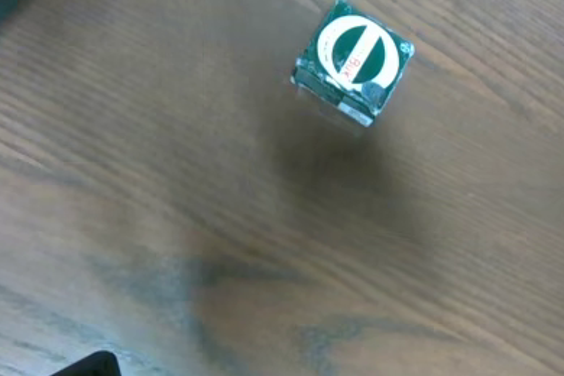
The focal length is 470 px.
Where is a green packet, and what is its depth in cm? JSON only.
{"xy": [352, 61], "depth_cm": 30.0}
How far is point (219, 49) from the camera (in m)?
0.303
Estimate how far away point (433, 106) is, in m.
0.340
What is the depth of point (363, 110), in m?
0.306
